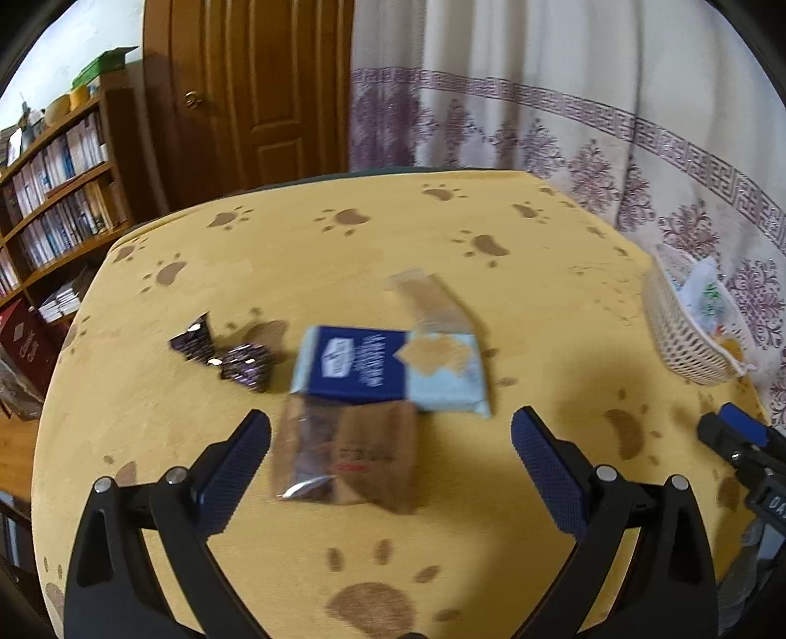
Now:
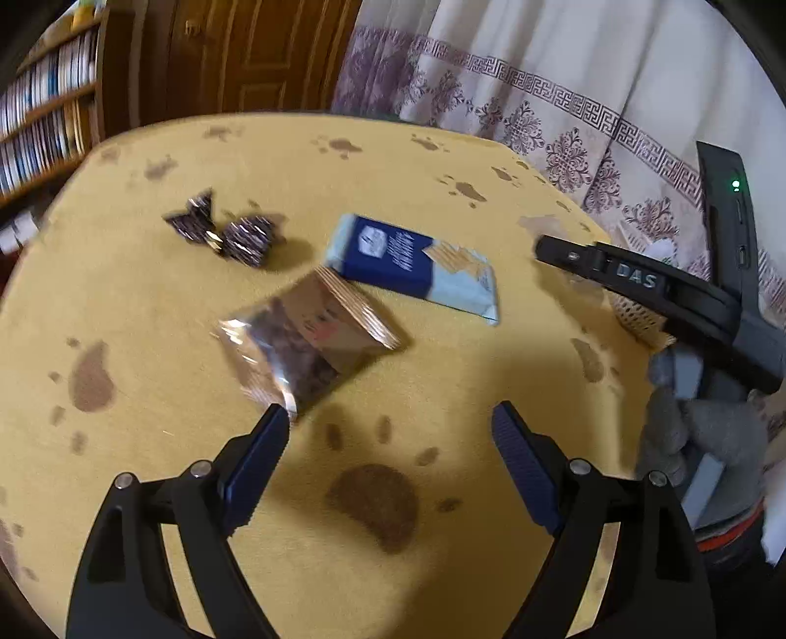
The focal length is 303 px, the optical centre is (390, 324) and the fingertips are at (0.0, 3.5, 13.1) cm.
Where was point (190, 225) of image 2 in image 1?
[194, 349]
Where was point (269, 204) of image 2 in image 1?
[273, 308]
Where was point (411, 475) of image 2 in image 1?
[409, 591]
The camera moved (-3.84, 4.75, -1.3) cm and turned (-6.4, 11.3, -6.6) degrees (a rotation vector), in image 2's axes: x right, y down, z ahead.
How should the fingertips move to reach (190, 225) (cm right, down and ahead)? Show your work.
In image 1: (194, 349)
Lens distortion: large, but it has little effect on this depth
Corrected for the turn = (194, 349) rotated by (6.4, -11.3, 6.6) degrees = (95, 286)
Parallax in x = 95 − 190 = -95 px
Pixels from centre = 95 − 390 = -295 px
Depth = (focal length × move right − pixels from centre × move ahead) / parallax = (303 × (-3.84) − (-295) × (-1.3)) / (-95) = (-1163.52 − 383.5) / (-95) = -1547.02 / (-95) = 16.3 cm
Right of the camera ≈ -13.4 cm
Down from the camera ≈ -6.6 cm
From the fingertips = (right, down, depth) − fingertips = (-13.4, -6.6, 16.3) − (0.0, 3.5, 13.1) = (-13.4, -10.1, 3.2) cm
Between the fingers? no
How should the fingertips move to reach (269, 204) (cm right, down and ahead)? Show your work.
In image 1: (273, 308)
Lens distortion: too large to triangulate
Depth by eye ≈ 22.1 cm
Right of the camera ≈ -9.9 cm
Down from the camera ≈ -9.9 cm
From the fingertips = (right, down, depth) − fingertips = (-9.9, -9.9, 22.1) − (0.0, 3.5, 13.1) = (-9.9, -13.4, 9.0) cm
Between the fingers? no
